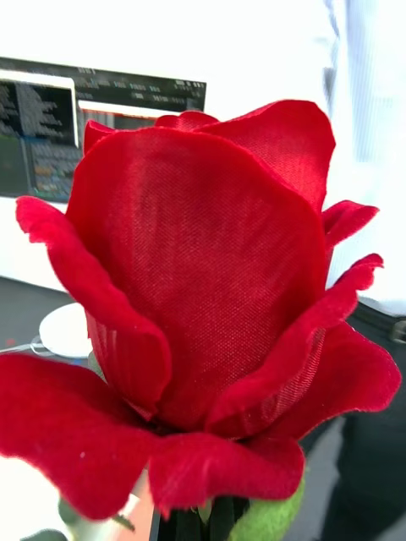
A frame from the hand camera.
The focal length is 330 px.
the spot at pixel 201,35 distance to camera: 146.3 centimetres
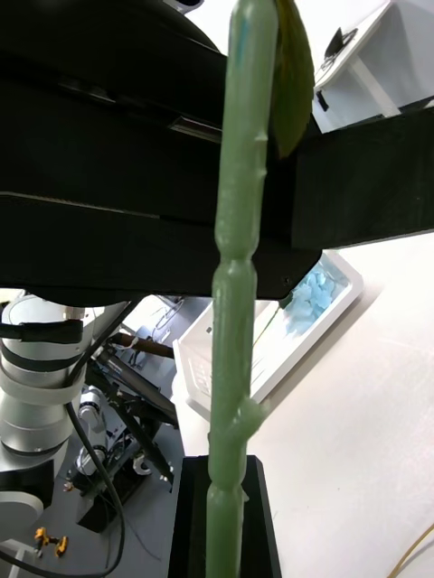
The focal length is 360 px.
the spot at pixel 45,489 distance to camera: 31.8 centimetres
